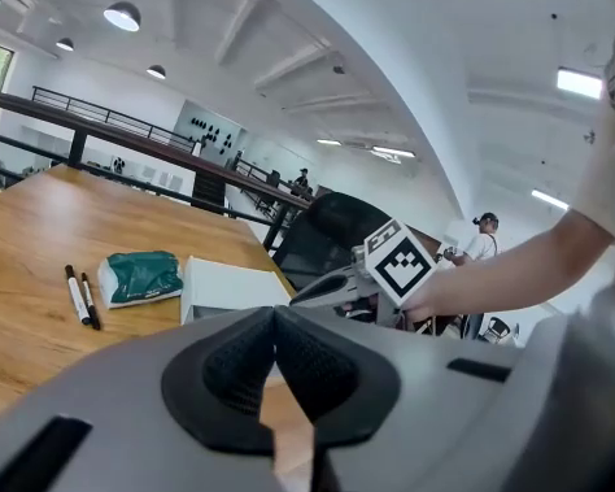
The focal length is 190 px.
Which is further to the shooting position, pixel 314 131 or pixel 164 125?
pixel 314 131

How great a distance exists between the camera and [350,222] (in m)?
0.719

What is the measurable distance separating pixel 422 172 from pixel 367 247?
20.883 feet

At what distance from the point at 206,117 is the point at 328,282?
7.760 m

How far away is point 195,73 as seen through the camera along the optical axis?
12.708ft

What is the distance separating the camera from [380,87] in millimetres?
1356

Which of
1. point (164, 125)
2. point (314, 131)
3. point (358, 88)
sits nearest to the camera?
point (358, 88)

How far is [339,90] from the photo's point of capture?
12.738ft

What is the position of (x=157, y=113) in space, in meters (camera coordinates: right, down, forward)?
(-4.593, -4.059, 4.101)

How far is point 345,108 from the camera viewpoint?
4.536m

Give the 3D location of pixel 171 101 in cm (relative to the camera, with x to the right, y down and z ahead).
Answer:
(-417.9, -449.1, 418.7)

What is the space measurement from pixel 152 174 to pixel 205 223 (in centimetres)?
654.4

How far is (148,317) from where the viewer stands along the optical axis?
11.97 inches

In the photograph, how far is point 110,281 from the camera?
25.5cm

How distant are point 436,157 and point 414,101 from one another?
0.976m

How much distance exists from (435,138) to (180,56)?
678.8cm

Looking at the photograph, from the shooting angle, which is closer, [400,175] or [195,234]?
[195,234]

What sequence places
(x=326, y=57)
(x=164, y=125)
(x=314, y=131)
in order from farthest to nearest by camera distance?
(x=314, y=131)
(x=164, y=125)
(x=326, y=57)

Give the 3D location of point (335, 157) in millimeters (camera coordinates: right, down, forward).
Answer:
(1105, -3228, 6797)

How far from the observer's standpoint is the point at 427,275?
216 millimetres

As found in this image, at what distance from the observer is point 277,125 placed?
6121mm

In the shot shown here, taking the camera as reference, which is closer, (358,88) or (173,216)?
(173,216)

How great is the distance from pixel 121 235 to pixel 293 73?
5.399m
